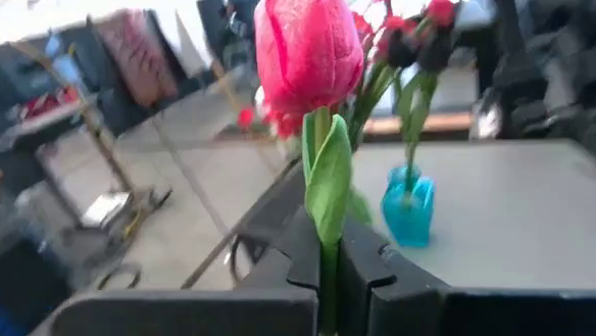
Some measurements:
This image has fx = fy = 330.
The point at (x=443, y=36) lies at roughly 309 millimetres from the camera.
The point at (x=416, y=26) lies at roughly 344 millimetres from the camera.
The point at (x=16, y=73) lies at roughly 2094 millimetres from the camera.
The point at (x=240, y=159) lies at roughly 3473 millimetres from the camera.
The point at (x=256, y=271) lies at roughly 64 millimetres from the camera.
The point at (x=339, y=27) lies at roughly 86 millimetres from the camera.
